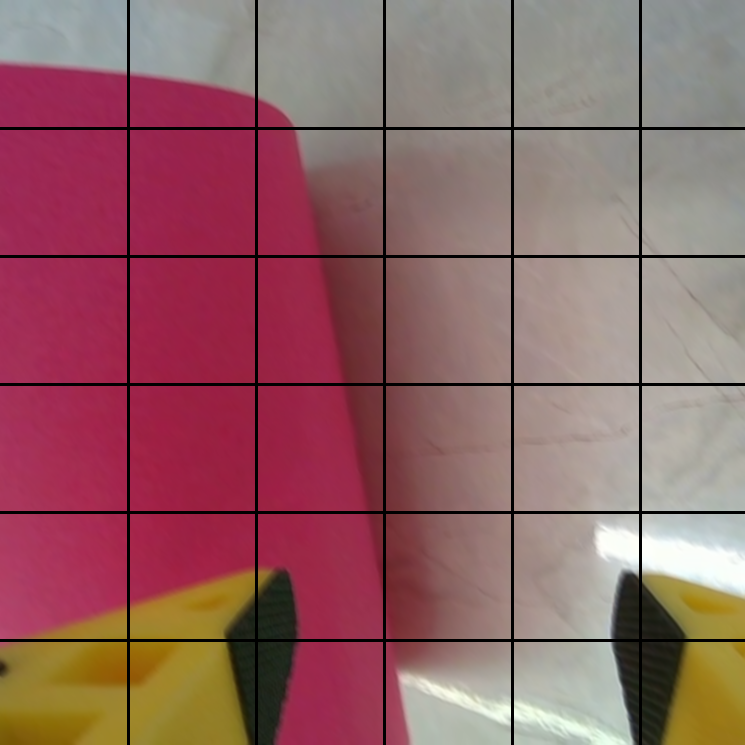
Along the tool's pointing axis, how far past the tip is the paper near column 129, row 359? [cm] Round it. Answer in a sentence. Along the gripper's pointing direction, the paper near column 129, row 359 lies ahead of the fingertips by 5 centimeters.
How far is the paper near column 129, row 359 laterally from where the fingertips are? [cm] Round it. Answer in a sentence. Measured sideways from the fingers, the position of the paper near column 129, row 359 is 7 centimeters left.
